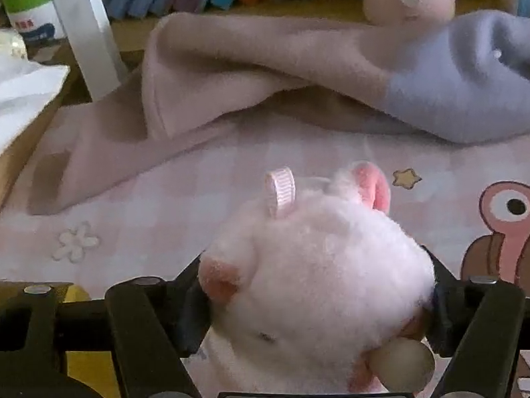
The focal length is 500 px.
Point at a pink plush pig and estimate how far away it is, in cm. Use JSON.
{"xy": [314, 283], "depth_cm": 10.0}
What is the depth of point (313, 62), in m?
0.357
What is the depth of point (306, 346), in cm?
9.9
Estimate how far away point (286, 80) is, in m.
0.375
